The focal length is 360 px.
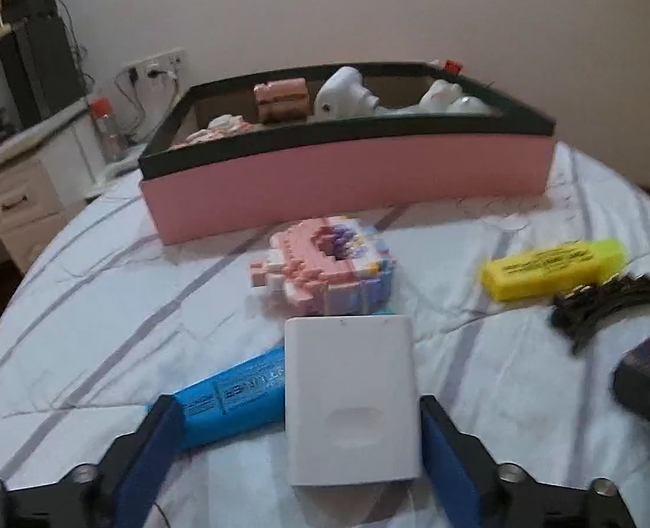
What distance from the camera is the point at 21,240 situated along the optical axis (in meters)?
0.840

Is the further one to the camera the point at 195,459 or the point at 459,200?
the point at 459,200

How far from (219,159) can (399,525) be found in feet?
0.618

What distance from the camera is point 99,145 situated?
1087mm

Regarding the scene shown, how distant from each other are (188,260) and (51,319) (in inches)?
3.49

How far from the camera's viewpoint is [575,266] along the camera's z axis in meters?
0.154

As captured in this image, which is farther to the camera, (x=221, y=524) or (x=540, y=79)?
(x=540, y=79)

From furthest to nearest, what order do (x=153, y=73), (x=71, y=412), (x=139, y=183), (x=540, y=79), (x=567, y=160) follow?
(x=540, y=79) > (x=153, y=73) > (x=567, y=160) > (x=139, y=183) > (x=71, y=412)

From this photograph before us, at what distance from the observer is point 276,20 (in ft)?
3.551

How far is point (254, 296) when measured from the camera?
0.541 feet

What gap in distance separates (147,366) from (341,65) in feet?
1.218

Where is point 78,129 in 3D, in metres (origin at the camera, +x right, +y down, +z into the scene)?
(-0.803, -0.482, 0.942)

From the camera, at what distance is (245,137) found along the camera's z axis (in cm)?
18.5

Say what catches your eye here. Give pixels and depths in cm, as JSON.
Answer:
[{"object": "blue marker", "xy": [233, 397], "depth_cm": 11.3}, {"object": "white charger", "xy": [350, 400], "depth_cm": 9.3}, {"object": "pink block toy", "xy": [327, 265], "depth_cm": 14.6}]

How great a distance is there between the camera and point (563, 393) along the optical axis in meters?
0.114

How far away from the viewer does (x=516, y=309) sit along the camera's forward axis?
151 millimetres

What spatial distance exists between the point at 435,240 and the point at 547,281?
0.217ft

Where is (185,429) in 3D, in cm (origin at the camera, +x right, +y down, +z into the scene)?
(-4.5, 5.4, 10.3)
